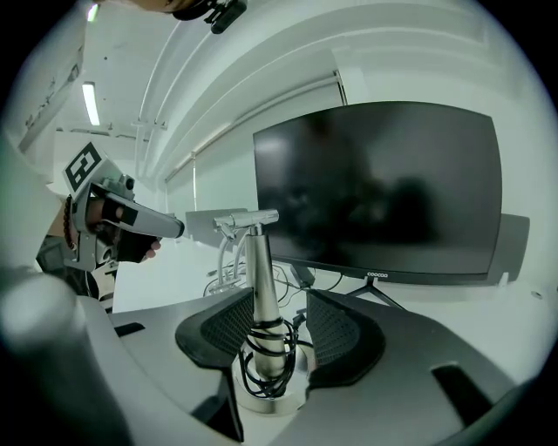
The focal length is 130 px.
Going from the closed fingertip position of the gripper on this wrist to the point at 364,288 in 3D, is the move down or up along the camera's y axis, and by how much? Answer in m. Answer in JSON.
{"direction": "down", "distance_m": 0.127}

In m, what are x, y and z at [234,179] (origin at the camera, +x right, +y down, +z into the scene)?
(-0.374, -0.353, 1.015)

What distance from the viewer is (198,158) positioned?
1.350 meters

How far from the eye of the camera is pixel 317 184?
0.261 meters

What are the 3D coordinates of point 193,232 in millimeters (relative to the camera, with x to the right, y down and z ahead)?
(-686, 79, 931)

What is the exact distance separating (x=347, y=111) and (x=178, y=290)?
0.694 m

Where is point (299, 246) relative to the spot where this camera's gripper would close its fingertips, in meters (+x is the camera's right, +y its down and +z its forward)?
(0.054, 0.006, 0.203)

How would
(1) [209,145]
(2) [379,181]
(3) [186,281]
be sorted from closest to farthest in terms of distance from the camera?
(2) [379,181]
(3) [186,281]
(1) [209,145]

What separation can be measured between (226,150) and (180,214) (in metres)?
1.474

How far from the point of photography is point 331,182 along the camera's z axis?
0.807ft

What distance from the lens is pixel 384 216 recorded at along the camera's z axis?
20.5 cm

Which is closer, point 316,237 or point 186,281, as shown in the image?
point 316,237

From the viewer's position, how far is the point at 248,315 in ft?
0.286

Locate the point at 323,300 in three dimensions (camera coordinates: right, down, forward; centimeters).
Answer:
(2.8, 5.0, 7.6)

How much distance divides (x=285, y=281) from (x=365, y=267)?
258 mm

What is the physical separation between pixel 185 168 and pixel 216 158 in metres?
0.922

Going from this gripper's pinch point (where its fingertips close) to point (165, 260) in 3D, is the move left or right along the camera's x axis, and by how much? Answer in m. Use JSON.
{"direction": "left", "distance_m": 0.659}

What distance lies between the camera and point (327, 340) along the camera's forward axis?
67 millimetres

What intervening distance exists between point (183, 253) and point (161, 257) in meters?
0.146

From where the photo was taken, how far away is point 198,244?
898mm

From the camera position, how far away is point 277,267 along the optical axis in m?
0.517

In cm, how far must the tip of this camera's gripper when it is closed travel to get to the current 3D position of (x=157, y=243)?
16.9

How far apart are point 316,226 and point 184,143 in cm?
185.2

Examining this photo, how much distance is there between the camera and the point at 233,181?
1025 mm

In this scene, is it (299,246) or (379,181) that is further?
(299,246)

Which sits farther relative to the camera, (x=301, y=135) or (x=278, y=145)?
(x=278, y=145)

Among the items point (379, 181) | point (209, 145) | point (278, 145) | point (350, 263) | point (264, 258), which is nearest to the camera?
point (264, 258)
